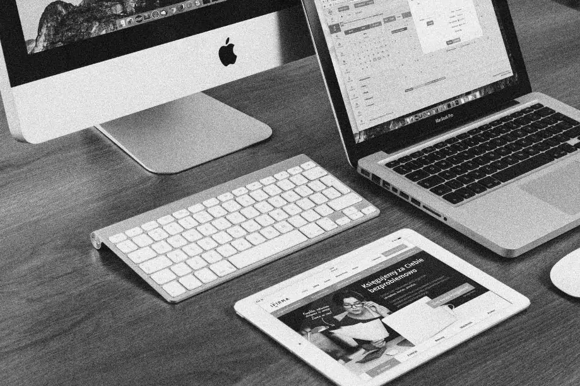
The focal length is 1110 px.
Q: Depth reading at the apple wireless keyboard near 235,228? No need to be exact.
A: 1138 mm.
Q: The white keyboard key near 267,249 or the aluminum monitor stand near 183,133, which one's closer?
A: The white keyboard key.
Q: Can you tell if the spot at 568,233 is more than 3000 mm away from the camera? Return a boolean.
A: False
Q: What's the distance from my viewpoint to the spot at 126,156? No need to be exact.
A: 1321 mm.
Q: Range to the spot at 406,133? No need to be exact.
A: 1279 mm.
